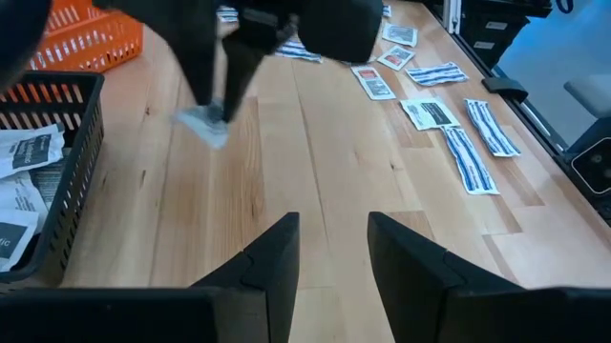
The thin white packet strip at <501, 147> is fixed in place. Closer to the camera or farther from it: which way does the black basket at <53, 96> have to go to reach it? farther
Is it left or right that the black basket at <53, 96> needs to move in order to be horizontally centred in the image? right
is the thin white packet strip sitting to the left of the fingers? Yes or no? No
